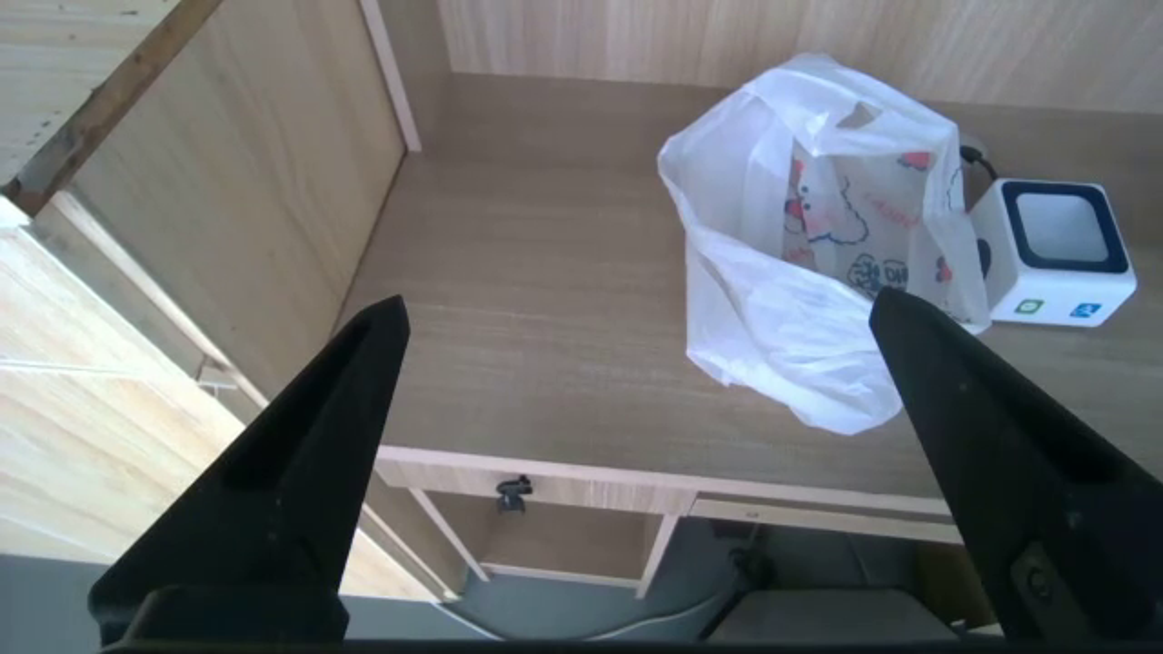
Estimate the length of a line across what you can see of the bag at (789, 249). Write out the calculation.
Real span ~ 23.6 cm
Edges: (686, 266), (968, 222)
Span in the image = sqrt((968 - 686)**2 + (266 - 222)**2) = 285 px
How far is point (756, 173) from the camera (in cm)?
55.5
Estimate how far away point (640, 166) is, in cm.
61.4
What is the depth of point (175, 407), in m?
0.393
